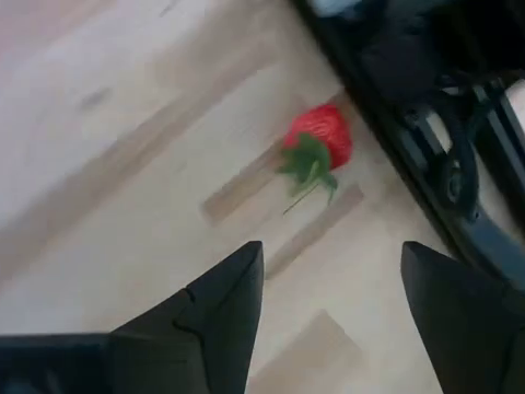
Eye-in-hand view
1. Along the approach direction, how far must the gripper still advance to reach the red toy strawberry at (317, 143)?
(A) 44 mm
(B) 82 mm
B
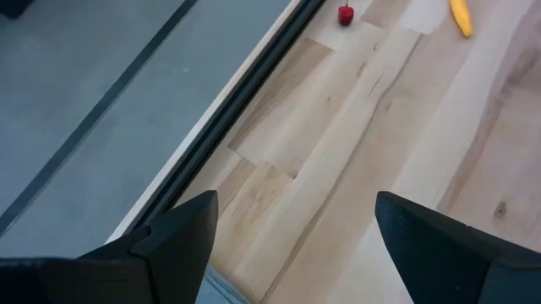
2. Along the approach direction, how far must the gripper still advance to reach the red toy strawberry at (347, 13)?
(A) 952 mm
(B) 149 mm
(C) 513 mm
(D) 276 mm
D
